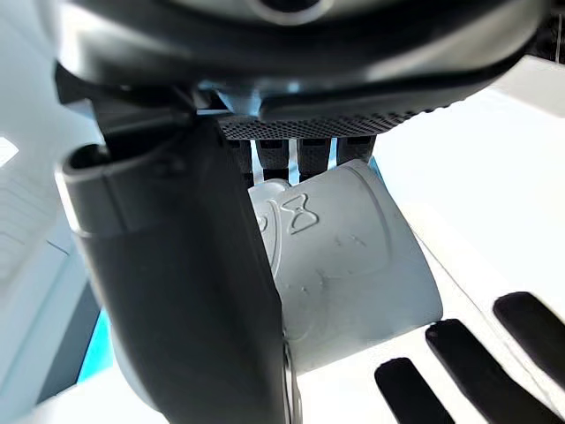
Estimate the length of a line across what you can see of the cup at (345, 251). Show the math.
True span ≈ 6.8 cm
Edge pixels: (323, 172), (371, 345)
Apparent span = sqrt((371 - 323)^2 + (345 - 172)^2) = 180 px
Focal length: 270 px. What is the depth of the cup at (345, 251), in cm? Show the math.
Distance = focal length * true span / apparent span = 270 * 6.8 / 180 = 10.2 cm
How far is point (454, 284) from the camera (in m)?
0.635
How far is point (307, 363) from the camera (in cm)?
8.9
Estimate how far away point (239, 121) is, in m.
0.075
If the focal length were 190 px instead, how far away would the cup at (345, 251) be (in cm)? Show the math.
Distance = focal length * true span / apparent span = 190 * 6.8 / 180 = 7.2 cm
